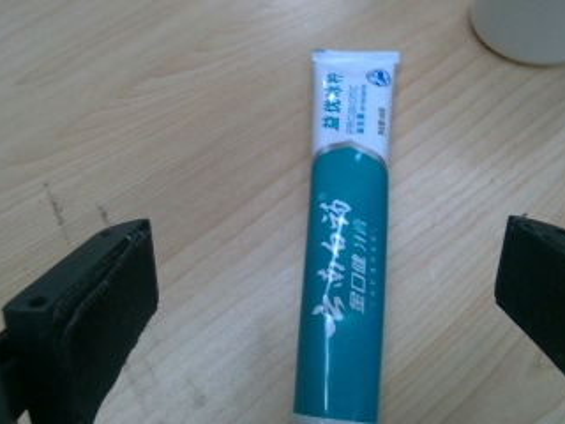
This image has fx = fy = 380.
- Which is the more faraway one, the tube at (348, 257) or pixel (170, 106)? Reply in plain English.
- Of the two, the tube at (348, 257) and pixel (170, 106), the farther is pixel (170, 106).
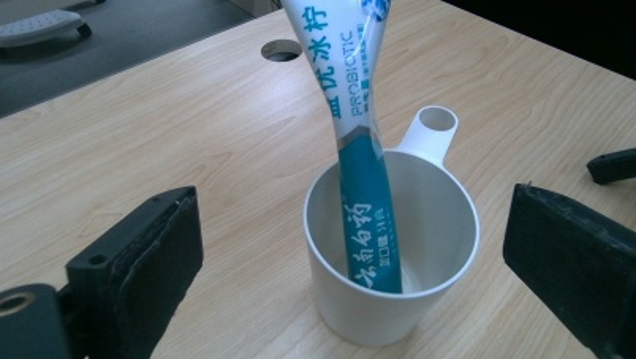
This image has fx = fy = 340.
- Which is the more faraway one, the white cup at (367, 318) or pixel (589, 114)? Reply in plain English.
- Of the two, the white cup at (367, 318) and pixel (589, 114), the farther is pixel (589, 114).
